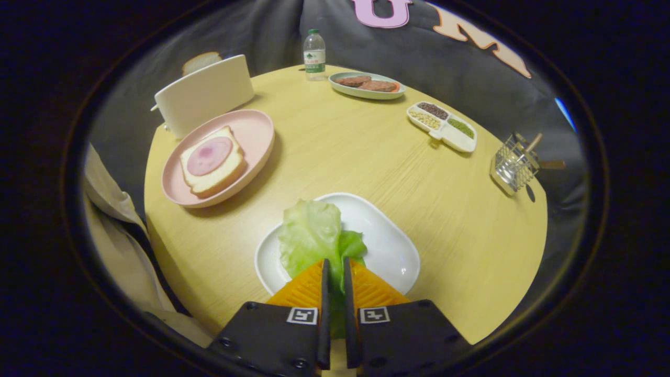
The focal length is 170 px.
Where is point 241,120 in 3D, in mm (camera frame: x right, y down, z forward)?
(-181, -158, 251)

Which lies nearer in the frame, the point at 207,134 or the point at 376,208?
the point at 376,208

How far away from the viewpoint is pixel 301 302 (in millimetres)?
79

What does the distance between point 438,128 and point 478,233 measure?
0.23m

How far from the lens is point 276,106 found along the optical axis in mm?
327

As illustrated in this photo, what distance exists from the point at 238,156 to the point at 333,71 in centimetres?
54.3

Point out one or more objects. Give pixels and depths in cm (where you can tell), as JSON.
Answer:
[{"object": "white tray", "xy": [389, 246], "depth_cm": 17.1}, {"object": "water bottle", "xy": [314, 54]}, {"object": "pink plate", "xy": [256, 131], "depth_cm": 24.3}, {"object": "sleeve", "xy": [112, 220]}, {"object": "white toaster", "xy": [204, 94]}, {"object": "wire basket", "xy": [514, 163]}]

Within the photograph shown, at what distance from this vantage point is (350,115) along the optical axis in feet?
0.99

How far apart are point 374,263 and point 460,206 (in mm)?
158

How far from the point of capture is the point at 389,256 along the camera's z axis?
0.542 ft

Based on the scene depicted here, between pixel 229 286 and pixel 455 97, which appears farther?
pixel 455 97

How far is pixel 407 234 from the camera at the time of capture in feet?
0.61

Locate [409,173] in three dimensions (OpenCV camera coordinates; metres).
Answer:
(0.101, -0.037, 0.231)

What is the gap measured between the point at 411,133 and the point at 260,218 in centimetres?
28.9

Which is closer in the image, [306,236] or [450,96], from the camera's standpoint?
[306,236]

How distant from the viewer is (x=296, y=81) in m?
0.42

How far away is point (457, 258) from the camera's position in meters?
0.17

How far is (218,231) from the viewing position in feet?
0.58
